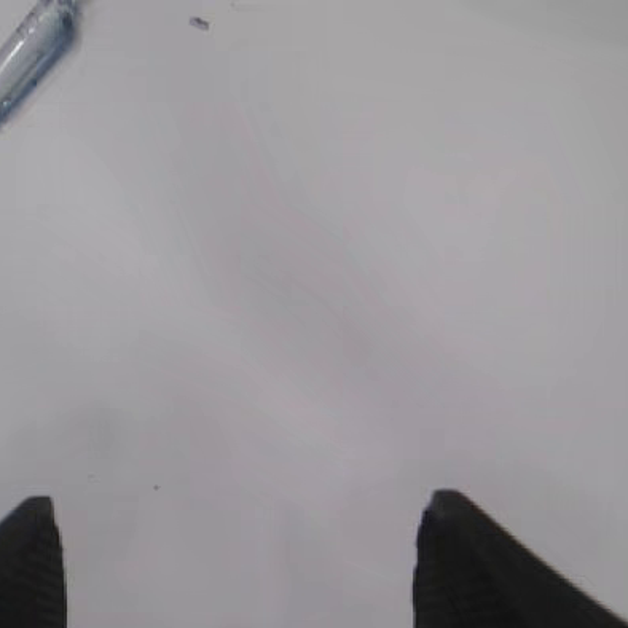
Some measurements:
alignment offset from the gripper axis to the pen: 2.3 in left, then 2.4 in up
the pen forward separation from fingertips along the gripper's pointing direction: 7.0 in
